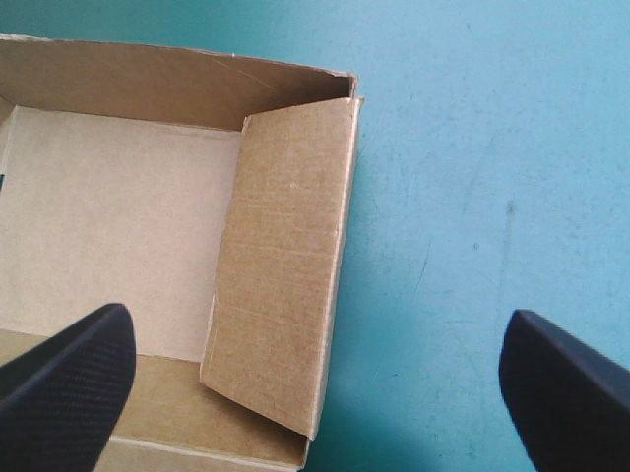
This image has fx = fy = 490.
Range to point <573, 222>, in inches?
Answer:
I'd say 13.7 in.
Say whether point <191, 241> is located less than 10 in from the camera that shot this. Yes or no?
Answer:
No.
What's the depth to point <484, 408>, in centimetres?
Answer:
33.3 cm or so.
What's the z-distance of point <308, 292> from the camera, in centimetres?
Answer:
Roughly 24.2 cm.
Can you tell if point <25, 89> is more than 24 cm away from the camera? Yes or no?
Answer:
Yes.
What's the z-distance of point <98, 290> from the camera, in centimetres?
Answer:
Its depth is about 36.3 cm.
